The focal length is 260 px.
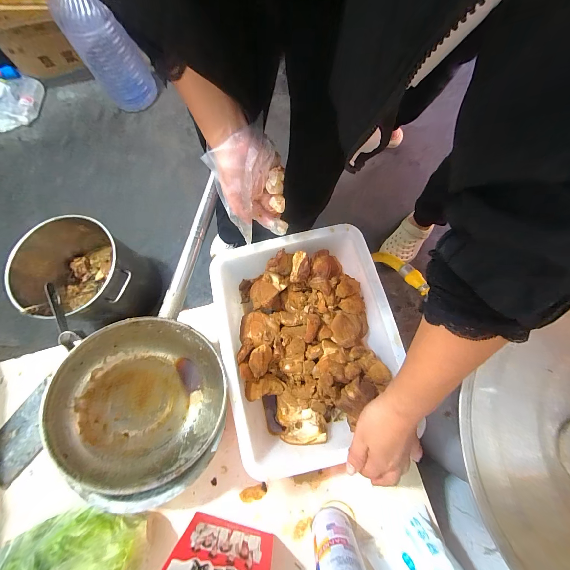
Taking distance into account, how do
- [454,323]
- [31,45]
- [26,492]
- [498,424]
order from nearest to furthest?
[454,323]
[498,424]
[26,492]
[31,45]

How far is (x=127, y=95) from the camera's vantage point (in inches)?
47.09

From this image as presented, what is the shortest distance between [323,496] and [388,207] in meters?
1.10

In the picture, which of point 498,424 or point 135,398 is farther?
point 135,398

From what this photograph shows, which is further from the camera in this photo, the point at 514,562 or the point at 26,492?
the point at 26,492

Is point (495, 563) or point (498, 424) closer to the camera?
point (498, 424)

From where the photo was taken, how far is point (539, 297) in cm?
16.2

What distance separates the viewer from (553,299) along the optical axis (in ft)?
0.53

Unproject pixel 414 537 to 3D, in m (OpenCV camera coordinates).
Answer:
(0.176, 0.344, 0.342)

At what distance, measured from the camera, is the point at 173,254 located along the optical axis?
1069mm

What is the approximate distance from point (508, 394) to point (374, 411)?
0.444ft

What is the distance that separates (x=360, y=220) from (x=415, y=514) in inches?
41.56

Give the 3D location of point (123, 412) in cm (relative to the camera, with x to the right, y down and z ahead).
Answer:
(-22.1, 17.5, 34.7)

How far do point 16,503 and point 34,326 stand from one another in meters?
0.86

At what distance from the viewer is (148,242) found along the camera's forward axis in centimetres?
107.1

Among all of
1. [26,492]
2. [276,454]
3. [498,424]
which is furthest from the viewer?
[26,492]

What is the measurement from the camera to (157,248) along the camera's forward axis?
1.07m

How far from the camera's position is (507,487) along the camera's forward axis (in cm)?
23.6

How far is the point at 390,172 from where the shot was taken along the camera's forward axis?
1.13 metres

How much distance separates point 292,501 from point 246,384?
19.7 centimetres

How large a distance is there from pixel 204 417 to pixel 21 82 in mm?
1794

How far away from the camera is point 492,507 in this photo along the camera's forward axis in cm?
22.7

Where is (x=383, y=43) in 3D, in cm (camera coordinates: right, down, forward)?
(5.4, -13.4, 14.3)
